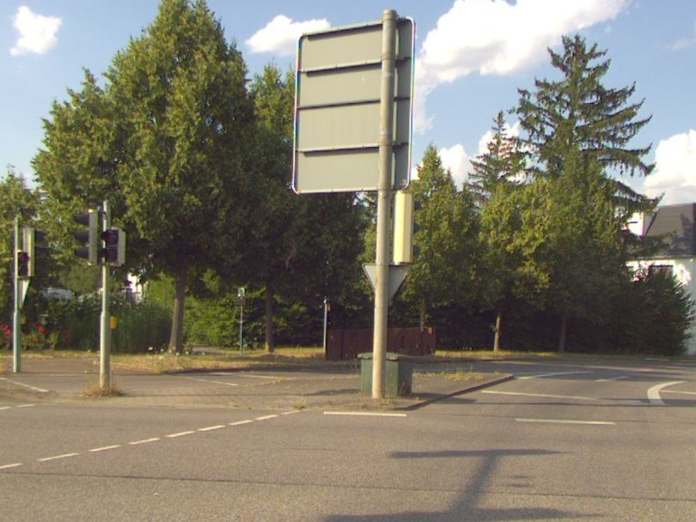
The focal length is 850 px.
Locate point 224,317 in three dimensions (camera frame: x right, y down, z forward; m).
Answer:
(-5.73, 2.54, 39.28)

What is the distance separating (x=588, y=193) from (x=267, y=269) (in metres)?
25.5

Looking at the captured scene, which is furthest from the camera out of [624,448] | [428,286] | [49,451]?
[428,286]

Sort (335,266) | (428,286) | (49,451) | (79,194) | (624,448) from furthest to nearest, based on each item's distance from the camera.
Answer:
(428,286) > (335,266) > (79,194) > (624,448) > (49,451)

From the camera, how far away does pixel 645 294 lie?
47.2 meters

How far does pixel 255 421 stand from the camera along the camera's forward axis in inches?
450

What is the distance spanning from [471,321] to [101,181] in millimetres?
25734

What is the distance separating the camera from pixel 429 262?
33.5 metres

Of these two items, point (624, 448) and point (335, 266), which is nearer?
point (624, 448)

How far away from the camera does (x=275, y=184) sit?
23.4 meters

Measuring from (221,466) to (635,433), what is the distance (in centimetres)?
588

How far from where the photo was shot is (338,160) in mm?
15301

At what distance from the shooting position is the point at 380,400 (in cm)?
1353

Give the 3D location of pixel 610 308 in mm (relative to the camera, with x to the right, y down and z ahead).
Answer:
(13336, 2378, 44599)

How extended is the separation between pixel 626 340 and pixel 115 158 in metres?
35.9

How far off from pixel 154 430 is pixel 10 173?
2186 cm

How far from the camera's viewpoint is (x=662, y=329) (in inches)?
1988

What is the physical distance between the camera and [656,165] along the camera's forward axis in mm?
49541

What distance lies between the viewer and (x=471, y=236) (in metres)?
36.7

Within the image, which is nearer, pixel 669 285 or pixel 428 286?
pixel 428 286

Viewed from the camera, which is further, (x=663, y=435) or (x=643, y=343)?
(x=643, y=343)

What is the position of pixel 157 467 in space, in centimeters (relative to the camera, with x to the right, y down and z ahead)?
(-182, 189, 789)

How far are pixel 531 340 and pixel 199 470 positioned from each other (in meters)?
38.4
